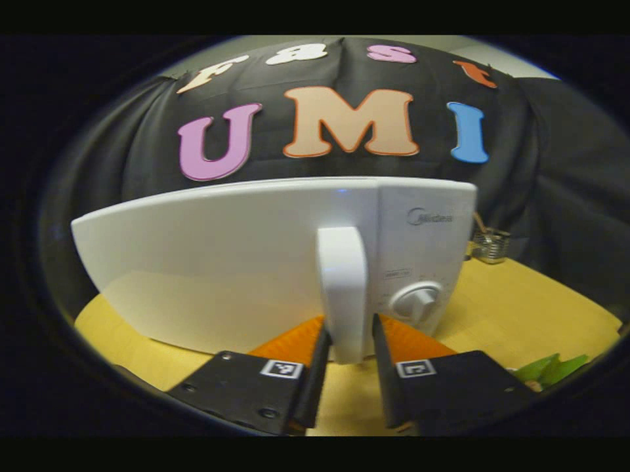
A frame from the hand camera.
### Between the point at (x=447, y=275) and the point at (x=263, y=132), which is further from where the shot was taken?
The point at (x=263, y=132).

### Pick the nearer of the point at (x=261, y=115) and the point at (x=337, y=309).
The point at (x=337, y=309).

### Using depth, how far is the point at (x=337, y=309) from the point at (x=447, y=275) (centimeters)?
Approx. 9.1 cm.

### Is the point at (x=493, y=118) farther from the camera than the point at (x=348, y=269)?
Yes.

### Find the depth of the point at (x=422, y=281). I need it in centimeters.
Approx. 13.2 cm.

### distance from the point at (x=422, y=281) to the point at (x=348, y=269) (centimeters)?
Approx. 7.2 cm.

